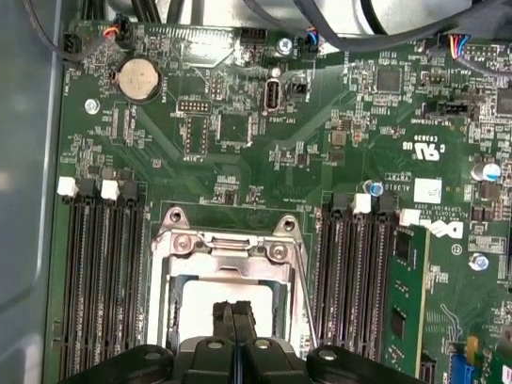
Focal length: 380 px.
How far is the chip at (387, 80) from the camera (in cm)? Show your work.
Physical span ~ 1.1 cm
Edge pixels: (376, 80), (400, 80)
Span in pixels = 400 - 376 = 24 px
Depth = focal length * physical span / span in pixels = 380 * 1.1 / 24 = 17.4 cm
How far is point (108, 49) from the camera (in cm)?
18.9
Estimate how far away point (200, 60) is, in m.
0.187
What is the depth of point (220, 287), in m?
0.177
